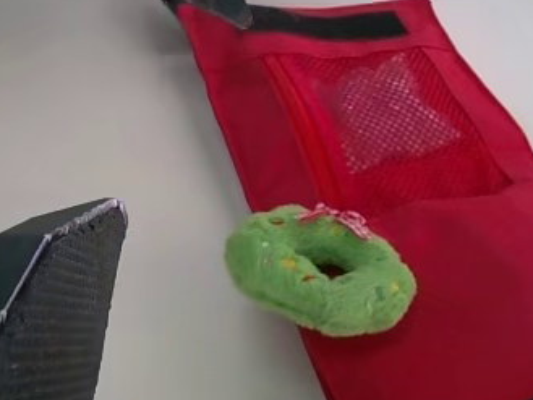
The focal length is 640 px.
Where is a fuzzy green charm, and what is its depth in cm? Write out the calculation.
Position in the image: (285, 253)
Endpoints: (243, 224), (406, 312)
Size in the image = √((406 − 243)² + (312 − 224)²) = 185 px
Actual size ≈ 7.6 cm
Depth = focal length × actual size ÷ size in the image = 640 × 7.6 ÷ 185 = 26.3 cm
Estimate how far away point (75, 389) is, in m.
0.079
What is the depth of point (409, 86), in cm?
38.5
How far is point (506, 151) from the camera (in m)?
0.367
